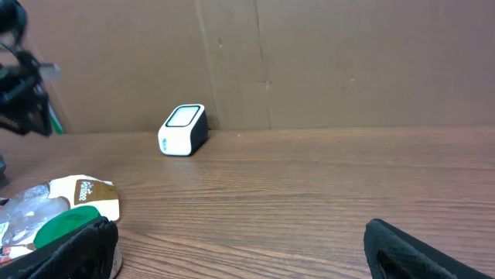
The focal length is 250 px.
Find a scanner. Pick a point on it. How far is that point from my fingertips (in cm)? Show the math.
Where the fingertips would meet: pixel (244, 230), depth ~ 9.5 cm
Scanner: pixel (183, 129), depth ~ 57.6 cm
Ahead = object depth - fingertip depth = 57.6 - 9.5 = 48.1 cm
Right of the fingertips ~ -14.1 cm
Down from the fingertips ~ -5.6 cm
Straight-line distance = sqrt(ahead**2 + right**2 + down**2) = sqrt(48.1**2 + (-14.1)**2 + (-5.6)**2) = 50.4 cm
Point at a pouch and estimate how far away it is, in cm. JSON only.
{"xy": [81, 194], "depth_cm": 40.8}
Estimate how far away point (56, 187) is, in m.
0.423
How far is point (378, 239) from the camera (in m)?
0.085
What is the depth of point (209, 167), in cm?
52.8
